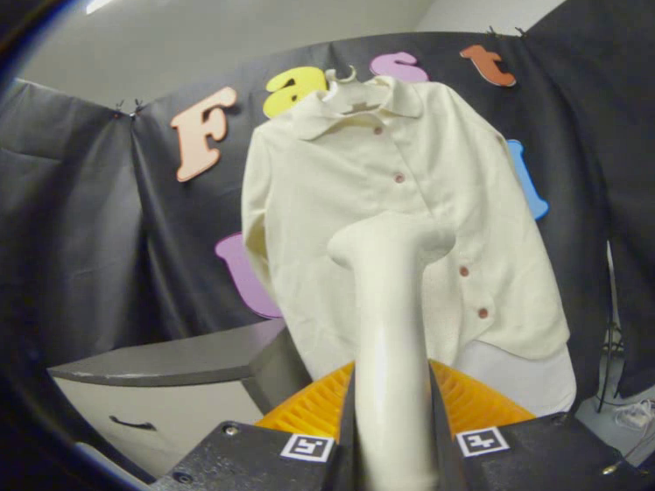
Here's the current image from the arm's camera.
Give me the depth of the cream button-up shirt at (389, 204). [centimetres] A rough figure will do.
39 cm
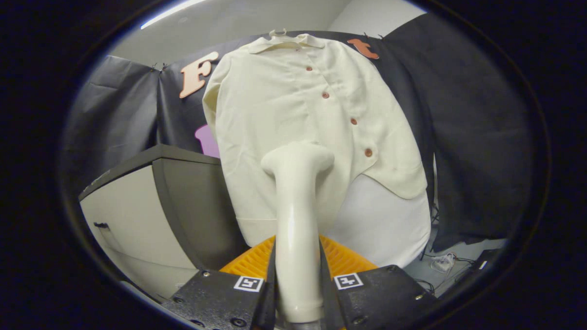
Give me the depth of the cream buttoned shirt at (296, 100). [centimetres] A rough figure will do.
28 cm
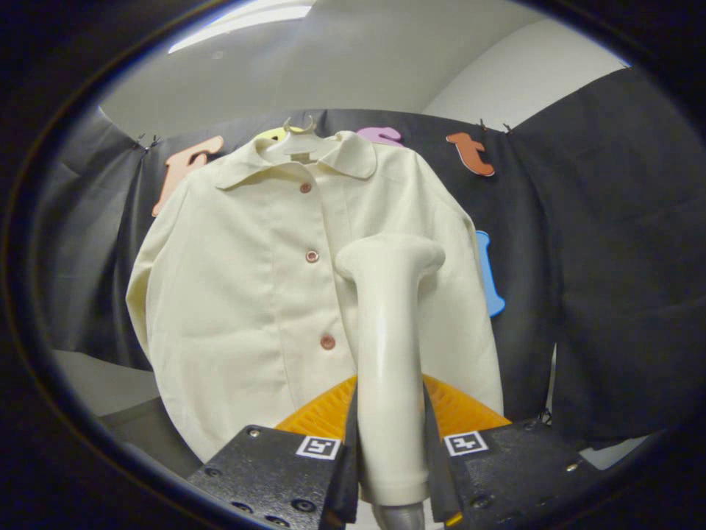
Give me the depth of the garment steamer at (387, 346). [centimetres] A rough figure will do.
12 cm
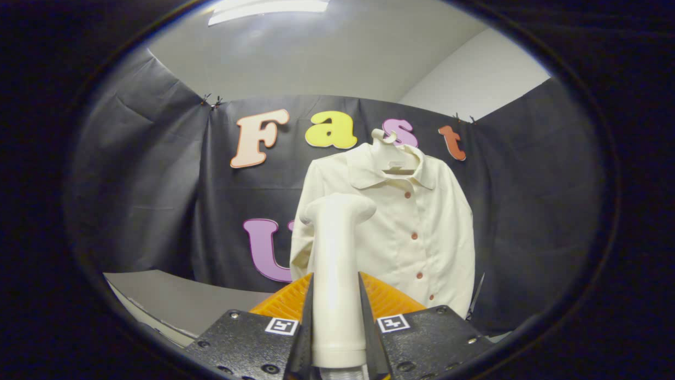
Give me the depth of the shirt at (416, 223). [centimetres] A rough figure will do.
34 cm
